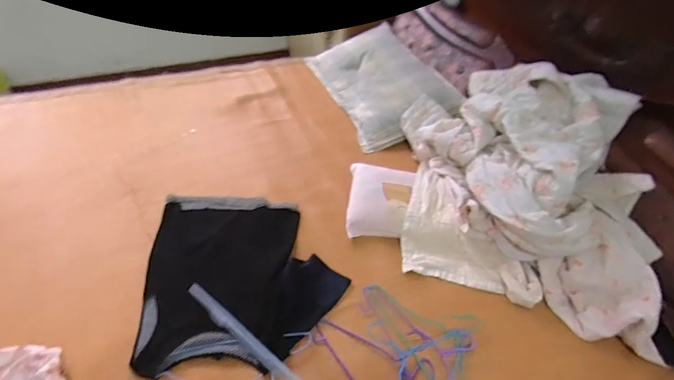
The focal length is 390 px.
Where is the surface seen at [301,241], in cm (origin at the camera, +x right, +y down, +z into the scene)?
(-10.1, 14.8, 111.2)

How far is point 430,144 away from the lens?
1.298m

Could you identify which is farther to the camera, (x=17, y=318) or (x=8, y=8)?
(x=8, y=8)

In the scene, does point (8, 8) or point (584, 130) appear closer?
point (584, 130)

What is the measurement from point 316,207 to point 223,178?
331 mm

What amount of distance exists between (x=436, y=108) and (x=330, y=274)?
760 mm

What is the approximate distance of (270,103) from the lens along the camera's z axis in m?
1.566

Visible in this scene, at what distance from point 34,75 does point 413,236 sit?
2335 mm

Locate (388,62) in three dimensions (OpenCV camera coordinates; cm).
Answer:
(21.3, -53.1, 162.0)

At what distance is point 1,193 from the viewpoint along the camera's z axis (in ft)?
3.678

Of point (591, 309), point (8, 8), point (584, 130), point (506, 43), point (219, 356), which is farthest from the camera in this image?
point (8, 8)

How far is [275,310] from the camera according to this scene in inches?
36.47

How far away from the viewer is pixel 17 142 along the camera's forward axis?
4.155ft

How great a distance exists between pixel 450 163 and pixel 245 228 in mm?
688

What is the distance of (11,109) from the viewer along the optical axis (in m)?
1.370

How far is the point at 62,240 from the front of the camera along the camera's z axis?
1.047 m

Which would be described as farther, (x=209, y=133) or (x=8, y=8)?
(x=8, y=8)

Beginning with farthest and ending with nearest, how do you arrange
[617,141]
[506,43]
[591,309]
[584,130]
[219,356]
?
[506,43] → [617,141] → [584,130] → [591,309] → [219,356]

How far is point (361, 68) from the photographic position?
1.664 m

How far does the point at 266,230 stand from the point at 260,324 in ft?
1.007

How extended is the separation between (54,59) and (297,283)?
2.192 metres

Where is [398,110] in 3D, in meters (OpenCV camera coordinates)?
(0.236, -0.302, 1.488)

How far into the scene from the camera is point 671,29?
3.298 ft
